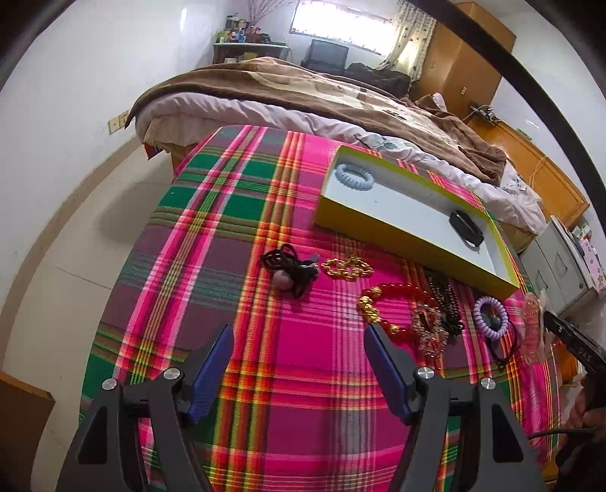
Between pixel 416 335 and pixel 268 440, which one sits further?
pixel 416 335

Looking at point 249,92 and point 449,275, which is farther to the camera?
point 249,92

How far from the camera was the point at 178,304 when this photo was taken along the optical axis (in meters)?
0.15

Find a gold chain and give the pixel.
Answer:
(347, 267)

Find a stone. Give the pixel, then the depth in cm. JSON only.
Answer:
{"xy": [290, 265], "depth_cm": 16.7}

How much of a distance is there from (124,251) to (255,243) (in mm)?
816

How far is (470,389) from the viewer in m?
0.06

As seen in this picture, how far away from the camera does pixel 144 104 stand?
0.48 m

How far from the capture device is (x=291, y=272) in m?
0.17

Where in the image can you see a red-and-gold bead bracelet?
(398,307)

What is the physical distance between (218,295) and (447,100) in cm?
241.2

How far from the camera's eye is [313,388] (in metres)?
0.13

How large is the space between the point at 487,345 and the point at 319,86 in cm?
113.6

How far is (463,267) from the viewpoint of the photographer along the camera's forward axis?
20.3cm

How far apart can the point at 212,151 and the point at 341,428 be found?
1.102 ft

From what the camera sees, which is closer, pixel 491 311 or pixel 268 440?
pixel 268 440

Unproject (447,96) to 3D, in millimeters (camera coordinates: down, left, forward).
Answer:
(-1535, -1337, 1374)

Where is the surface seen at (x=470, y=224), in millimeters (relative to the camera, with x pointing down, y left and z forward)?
(-63, -265, 287)

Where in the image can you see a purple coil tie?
(491,316)

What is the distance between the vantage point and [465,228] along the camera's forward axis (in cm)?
27.1

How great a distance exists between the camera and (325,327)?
16.3cm
